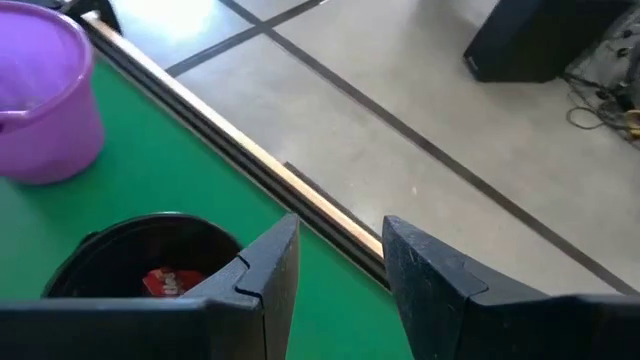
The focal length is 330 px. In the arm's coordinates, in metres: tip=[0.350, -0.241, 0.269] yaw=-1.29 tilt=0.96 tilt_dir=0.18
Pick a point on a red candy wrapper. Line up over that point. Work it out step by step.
Red candy wrapper: pixel (167, 283)
Going straight down, the gripper lands at: (289, 342)
Error right in the picture ≈ -0.117 m
Error up in the picture ≈ 0.038 m
Picture right, in the arm's axes = (cos(yaw), sin(yaw)) = (cos(-1.29), sin(-1.29)) = (0.277, -0.961)
Picture up, in the arm's axes = (-sin(yaw), cos(yaw)) = (0.961, 0.277)
Move = error right × picture right + error up × picture up = -0.117 × (0.277, -0.961) + 0.038 × (0.961, 0.277) = (0.004, 0.123) m
Target = tip + move = (0.350, -0.241) + (0.004, 0.123) = (0.354, -0.118) m
Length of the move = √(0.004² + 0.123²) = 0.123 m
Lined up already (within 0.02 m)? 0.123 ≥ 0.02, so no
